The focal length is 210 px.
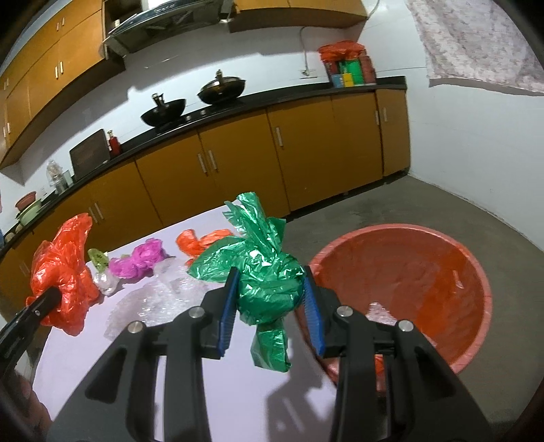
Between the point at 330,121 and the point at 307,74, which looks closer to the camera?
the point at 330,121

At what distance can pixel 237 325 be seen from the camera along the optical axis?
229mm

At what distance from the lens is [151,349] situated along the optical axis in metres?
0.06

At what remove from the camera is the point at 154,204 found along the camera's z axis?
1.04 metres

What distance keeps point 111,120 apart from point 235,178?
47.72 inches

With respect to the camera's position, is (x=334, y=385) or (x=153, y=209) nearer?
(x=334, y=385)

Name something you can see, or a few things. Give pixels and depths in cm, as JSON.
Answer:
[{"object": "crumpled green plastic bag", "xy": [262, 272], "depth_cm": 11.1}, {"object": "red basin", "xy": [408, 272], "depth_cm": 32.6}]

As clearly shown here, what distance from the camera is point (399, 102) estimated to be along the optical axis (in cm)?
115.9

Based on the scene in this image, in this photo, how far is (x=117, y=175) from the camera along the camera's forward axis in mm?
901

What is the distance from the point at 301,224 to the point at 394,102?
3.767ft

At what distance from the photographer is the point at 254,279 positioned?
107 mm

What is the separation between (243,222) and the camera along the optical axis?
13.1 centimetres

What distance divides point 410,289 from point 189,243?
415mm

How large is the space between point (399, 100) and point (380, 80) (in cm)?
33.6

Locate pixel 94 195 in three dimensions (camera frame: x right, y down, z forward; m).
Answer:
(-1.026, -0.155, 0.886)

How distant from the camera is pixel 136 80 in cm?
107.8

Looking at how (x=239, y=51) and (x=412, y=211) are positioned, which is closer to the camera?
(x=412, y=211)

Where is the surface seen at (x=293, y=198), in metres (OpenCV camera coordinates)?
(0.137, -0.142, 1.276)
